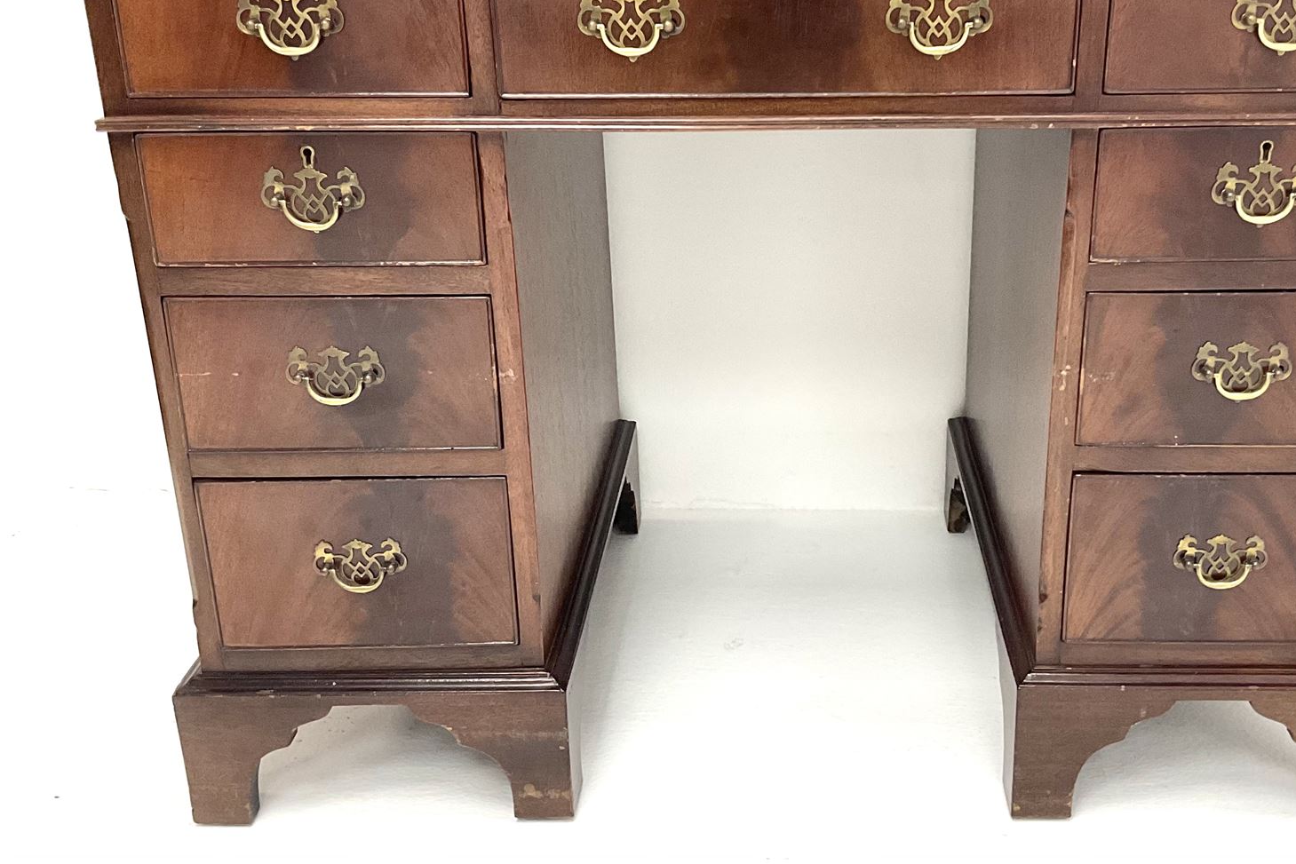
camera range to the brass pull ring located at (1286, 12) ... 1.4 m
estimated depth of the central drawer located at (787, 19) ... 1.4 m
